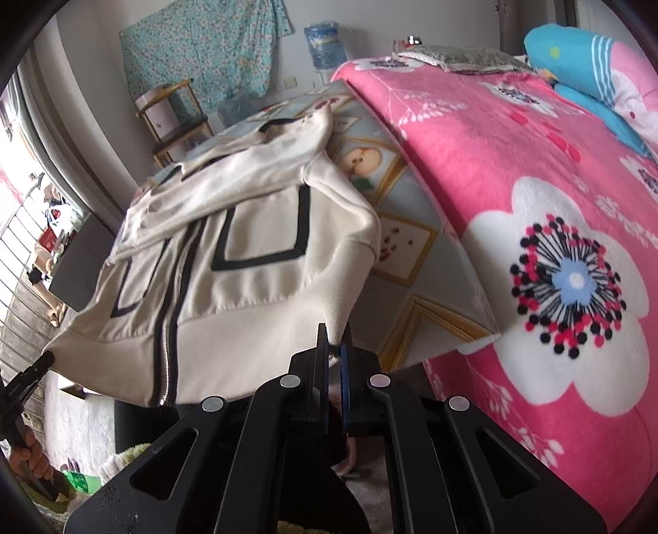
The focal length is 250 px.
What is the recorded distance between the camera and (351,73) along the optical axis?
0.598 meters

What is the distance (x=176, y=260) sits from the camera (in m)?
0.283

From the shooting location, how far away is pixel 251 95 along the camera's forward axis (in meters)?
1.520

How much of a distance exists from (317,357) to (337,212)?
19.4cm

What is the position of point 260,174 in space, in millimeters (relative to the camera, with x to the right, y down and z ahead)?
(-103, -131, 319)

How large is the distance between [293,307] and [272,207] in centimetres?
14.5

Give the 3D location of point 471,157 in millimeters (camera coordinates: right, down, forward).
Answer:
(169, -139, 259)

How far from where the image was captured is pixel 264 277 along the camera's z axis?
244 mm

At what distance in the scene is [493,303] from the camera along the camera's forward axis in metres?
0.215

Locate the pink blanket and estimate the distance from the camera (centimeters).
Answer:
(534, 205), 19.9 centimeters

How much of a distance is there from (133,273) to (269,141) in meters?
0.341

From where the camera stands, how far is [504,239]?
215 millimetres

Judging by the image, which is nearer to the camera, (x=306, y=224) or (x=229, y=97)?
(x=306, y=224)

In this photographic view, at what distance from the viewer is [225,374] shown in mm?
193

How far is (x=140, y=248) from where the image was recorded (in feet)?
1.070

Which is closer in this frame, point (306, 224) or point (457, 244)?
point (457, 244)

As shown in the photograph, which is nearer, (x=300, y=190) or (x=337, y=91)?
(x=300, y=190)

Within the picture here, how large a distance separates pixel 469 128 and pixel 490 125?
0.053 m
